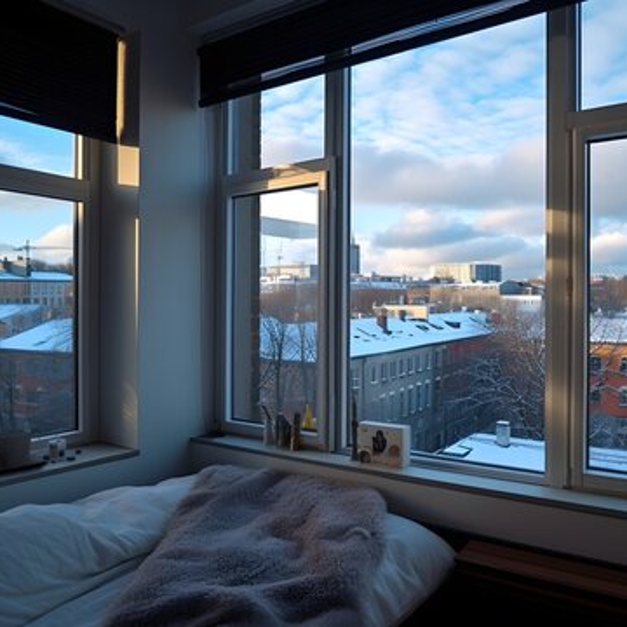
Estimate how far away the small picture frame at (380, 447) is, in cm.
229.3
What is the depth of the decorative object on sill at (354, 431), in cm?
237.7
